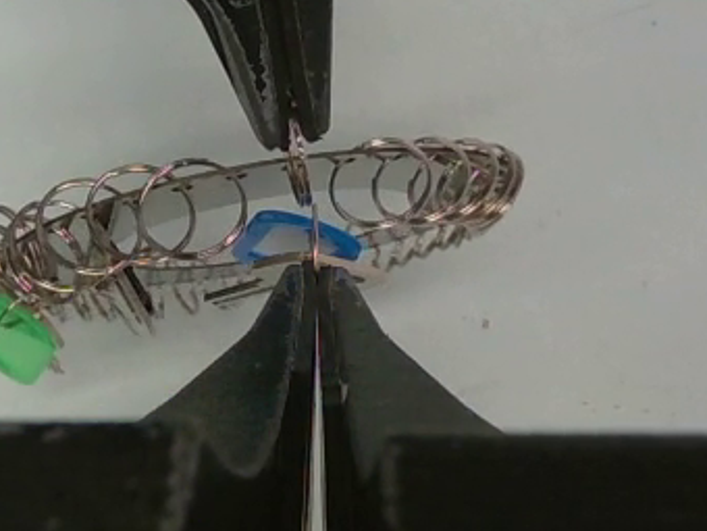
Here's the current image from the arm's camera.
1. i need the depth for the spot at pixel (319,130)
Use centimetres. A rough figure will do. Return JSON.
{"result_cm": 16}
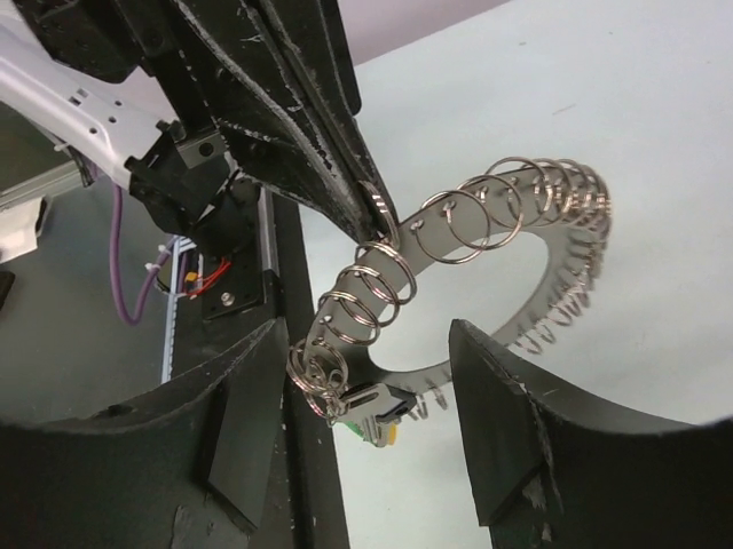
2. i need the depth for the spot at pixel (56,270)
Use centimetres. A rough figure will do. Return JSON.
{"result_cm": 62}
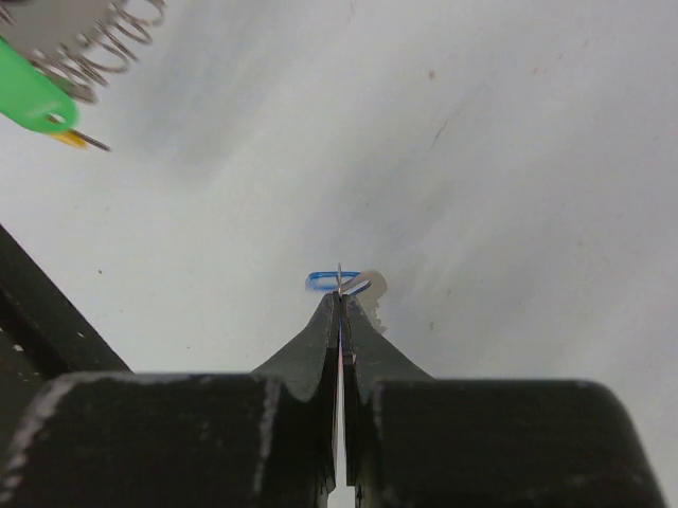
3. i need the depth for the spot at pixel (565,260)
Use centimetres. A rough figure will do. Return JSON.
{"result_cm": 22}
